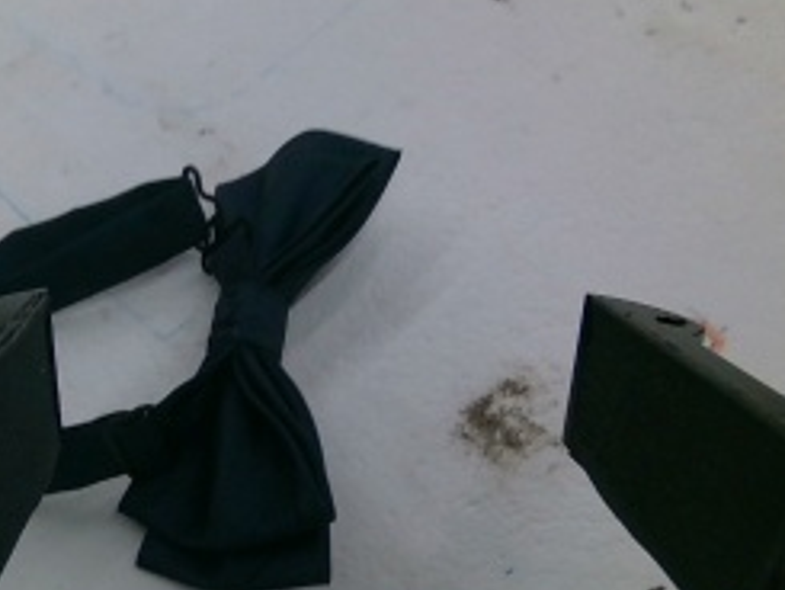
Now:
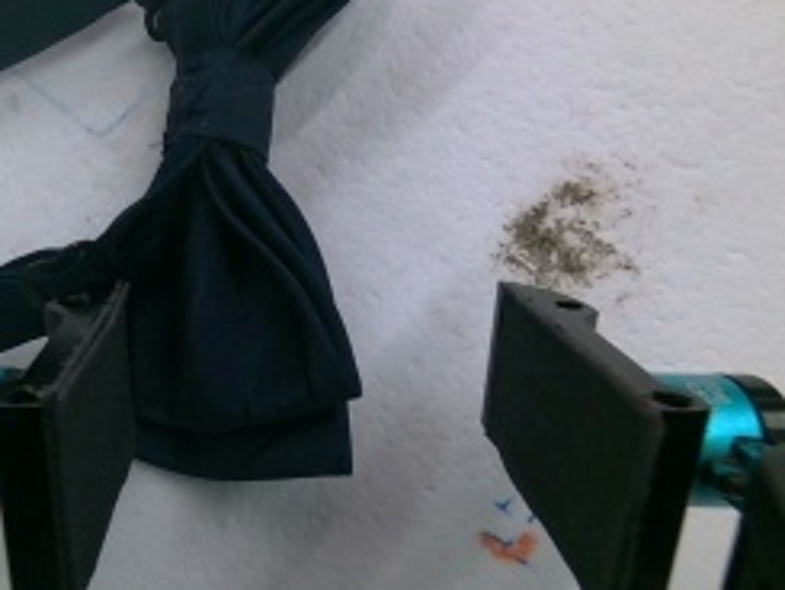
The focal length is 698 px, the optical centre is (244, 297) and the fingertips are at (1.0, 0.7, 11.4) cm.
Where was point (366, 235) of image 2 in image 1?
[356, 415]
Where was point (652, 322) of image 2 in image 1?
[576, 488]
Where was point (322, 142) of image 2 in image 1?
[324, 347]
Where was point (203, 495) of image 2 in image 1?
out of view
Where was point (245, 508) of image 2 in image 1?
out of view
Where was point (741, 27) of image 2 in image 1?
[635, 270]
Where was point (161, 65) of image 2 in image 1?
[210, 291]
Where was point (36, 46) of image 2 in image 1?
[125, 276]
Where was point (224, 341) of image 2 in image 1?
[241, 484]
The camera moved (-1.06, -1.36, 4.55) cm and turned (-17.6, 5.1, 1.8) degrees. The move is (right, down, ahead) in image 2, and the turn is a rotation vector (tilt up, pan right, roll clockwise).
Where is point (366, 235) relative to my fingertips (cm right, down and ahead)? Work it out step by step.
Match in image 1: (356, 415)
Lens distortion: small
Without the rotation = (356, 415) rotated by (17.6, -5.1, -1.8) degrees = (292, 196)
Disparity in x = 292 - 366 = -74 px
Pixels from centre = 292 - 244 = 48 px
Depth = (focal length × move right - pixels from centre × move ahead) / disparity = (698 × (-1.06) - 48 × 4.55) / (-74) = (-739.88 - 218.4) / (-74) = -958.28 / (-74) = 12.9 cm
Right of the camera = (x - centre x) × depth / focal length = (366 - 244) × 12.9 / 698 = 2.3 cm
Down from the camera = (y - centre y) × depth / focal length = (235 - 297) × 12.9 / 698 = -1.1 cm
Offset = (right, down, depth) - fingertips = (2.3, -1.1, 12.9) - (1.0, 0.7, 11.4) = (1.3, -1.8, 1.5) cm
Between the fingers? no
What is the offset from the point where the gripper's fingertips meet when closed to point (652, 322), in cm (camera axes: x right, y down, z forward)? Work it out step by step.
Match in image 1: (576, 488)
Lens distortion: small
Without the rotation = (576, 488) rotated by (17.6, -5.1, -1.8) degrees = (495, 257)
Disparity in x = 495 - 652 = -157 px
Pixels from centre = 495 - 244 = 251 px
Depth = (focal length × move right - pixels from centre × move ahead) / disparity = (698 × (-1.06) - 251 × 4.55) / (-157) = (-739.88 - 1142.05) / (-157) = -1881.93 / (-157) = 12.0 cm
Right of the camera = (x - centre x) × depth / focal length = (652 - 244) × 12.0 / 698 = 7.0 cm
Down from the camera = (y - centre y) × depth / focal length = (322 - 297) × 12.0 / 698 = 0.4 cm
Offset = (right, down, depth) - fingertips = (7.0, 0.4, 12.0) - (1.0, 0.7, 11.4) = (6.0, -0.3, 0.6) cm
Between the fingers? no
